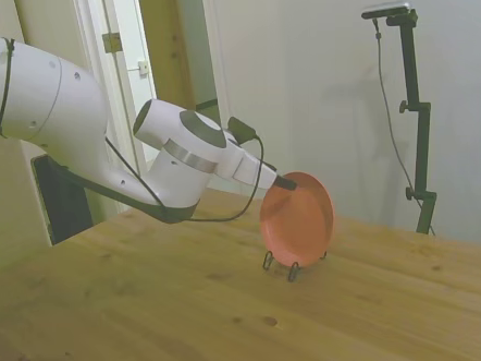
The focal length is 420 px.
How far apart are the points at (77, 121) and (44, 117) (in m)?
0.04
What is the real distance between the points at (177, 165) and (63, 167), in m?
0.17
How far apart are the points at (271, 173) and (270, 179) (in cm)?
1.1
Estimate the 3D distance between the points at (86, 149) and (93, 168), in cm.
3.6
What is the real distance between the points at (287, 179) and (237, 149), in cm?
16.5
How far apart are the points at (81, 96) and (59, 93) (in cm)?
2.6
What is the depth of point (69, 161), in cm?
54.7
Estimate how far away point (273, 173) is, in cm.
78.1
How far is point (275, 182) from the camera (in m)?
0.84
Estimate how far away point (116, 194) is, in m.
0.62
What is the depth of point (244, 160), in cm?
76.0
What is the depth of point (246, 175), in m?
0.76
